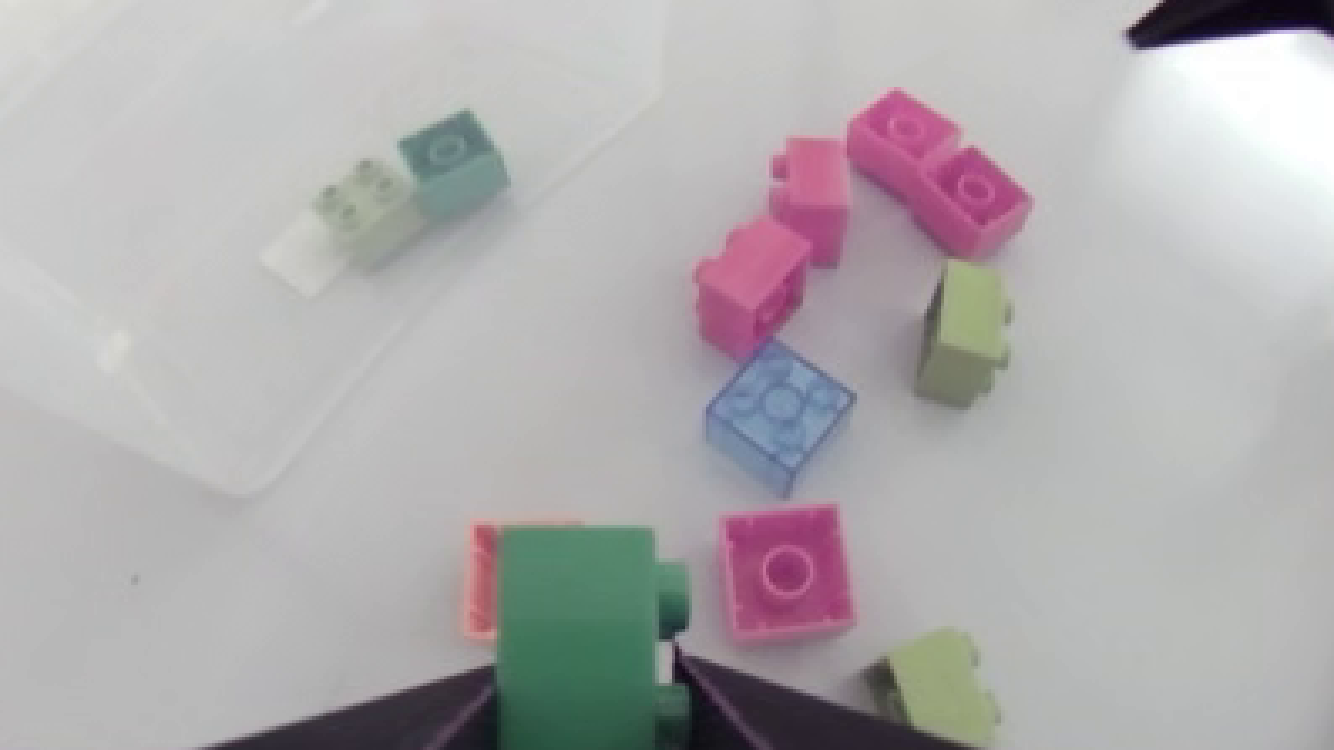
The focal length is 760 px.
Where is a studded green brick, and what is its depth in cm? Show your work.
Location: (572, 613)
Opposite edges: (498, 655), (663, 655)
Apparent span = 663 - 498 = 165 px
True span ≈ 2.1 cm
Distance from the camera = focal length × true span / apparent span = 760 × 2.1 / 165 = 9.7 cm
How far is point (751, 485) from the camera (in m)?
0.22
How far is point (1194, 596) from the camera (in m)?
0.18
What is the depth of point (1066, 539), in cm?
19.6
